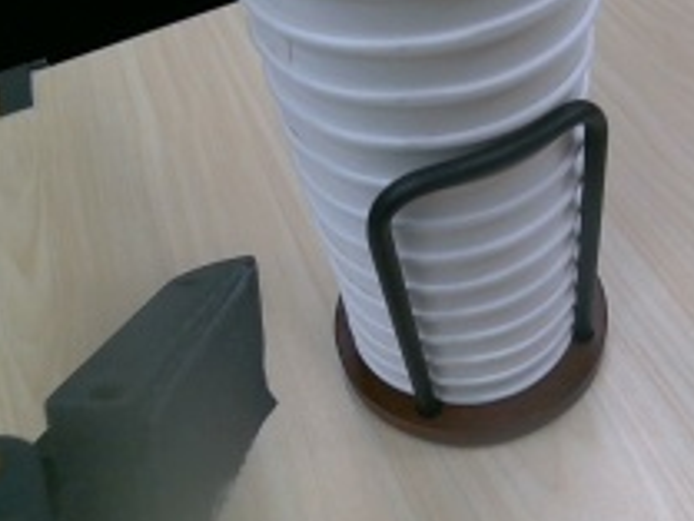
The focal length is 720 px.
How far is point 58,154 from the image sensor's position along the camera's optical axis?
1.382 ft

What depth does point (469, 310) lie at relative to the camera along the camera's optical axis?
0.212 metres

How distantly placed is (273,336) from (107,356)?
23.3 centimetres

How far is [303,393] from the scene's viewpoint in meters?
0.289

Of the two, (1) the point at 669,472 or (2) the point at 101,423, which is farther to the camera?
(1) the point at 669,472

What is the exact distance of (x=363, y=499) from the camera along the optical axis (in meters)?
0.256

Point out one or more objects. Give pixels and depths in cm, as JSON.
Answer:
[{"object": "holder", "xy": [473, 413], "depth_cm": 25.1}]

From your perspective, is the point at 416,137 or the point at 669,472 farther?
the point at 669,472

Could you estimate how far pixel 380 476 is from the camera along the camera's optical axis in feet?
0.855

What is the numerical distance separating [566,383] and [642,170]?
0.126 meters

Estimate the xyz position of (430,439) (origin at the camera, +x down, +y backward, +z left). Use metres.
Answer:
(0.065, -0.259, -0.031)

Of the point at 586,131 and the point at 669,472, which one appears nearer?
the point at 586,131

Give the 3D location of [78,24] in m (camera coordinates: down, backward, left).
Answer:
(-0.417, -1.351, 0.467)

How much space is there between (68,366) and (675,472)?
0.247 m

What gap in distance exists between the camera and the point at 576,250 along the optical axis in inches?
8.81

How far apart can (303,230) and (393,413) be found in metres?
0.115

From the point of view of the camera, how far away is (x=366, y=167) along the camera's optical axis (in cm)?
17.6

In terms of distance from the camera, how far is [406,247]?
194 mm
